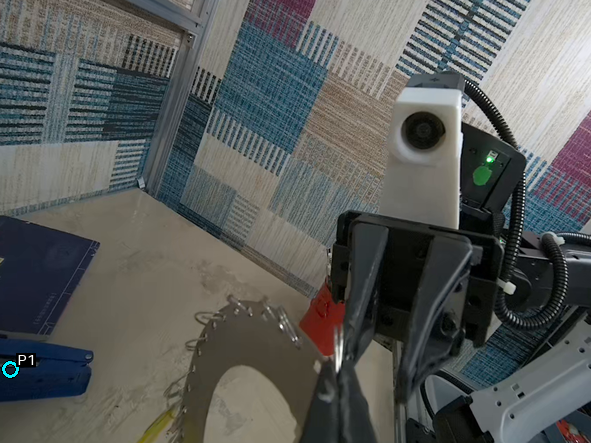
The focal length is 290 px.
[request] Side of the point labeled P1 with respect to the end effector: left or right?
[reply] left
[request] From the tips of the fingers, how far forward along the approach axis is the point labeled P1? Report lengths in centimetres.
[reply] about 13.7 cm
